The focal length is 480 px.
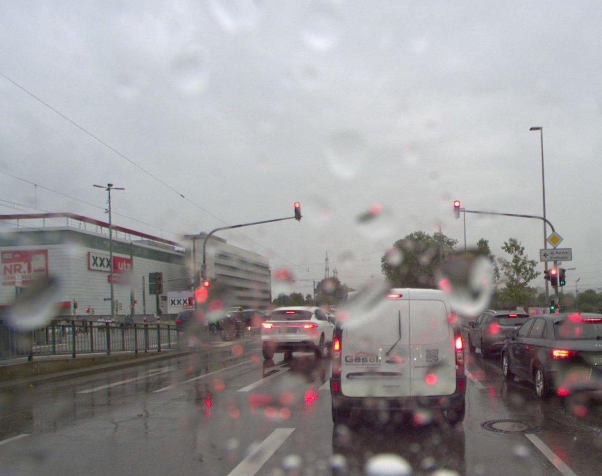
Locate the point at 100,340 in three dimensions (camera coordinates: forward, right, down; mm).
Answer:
(14508, -5345, 2872)

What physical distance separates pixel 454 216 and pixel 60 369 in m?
16.8

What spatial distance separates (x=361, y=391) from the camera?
5.61 metres

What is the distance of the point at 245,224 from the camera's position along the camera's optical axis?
24.6 meters

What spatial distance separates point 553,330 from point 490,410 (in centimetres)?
212

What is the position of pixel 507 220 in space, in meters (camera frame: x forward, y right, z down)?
(22.11, 10.19, -0.97)

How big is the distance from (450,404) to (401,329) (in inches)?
43.0

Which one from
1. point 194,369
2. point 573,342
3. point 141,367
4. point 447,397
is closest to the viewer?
point 447,397

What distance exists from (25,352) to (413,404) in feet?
32.1

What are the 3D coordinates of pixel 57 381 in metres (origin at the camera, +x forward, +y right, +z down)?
(11.74, -5.23, 3.24)

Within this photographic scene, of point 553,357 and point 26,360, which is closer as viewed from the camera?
point 553,357

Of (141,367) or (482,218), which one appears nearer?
(141,367)

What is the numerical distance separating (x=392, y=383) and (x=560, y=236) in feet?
63.9

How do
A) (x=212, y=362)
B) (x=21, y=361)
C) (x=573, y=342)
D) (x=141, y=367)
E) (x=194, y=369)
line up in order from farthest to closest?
(x=212, y=362), (x=194, y=369), (x=141, y=367), (x=21, y=361), (x=573, y=342)

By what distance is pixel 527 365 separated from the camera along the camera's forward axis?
21.8 feet

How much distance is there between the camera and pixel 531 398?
6581 mm

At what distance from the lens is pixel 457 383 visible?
536 centimetres

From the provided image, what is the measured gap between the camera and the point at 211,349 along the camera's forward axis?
1995 centimetres

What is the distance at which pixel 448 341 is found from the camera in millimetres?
5565

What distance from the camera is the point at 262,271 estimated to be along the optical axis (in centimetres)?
1497

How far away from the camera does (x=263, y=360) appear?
14.6 meters

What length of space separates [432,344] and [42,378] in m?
9.39

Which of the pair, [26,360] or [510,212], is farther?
[510,212]
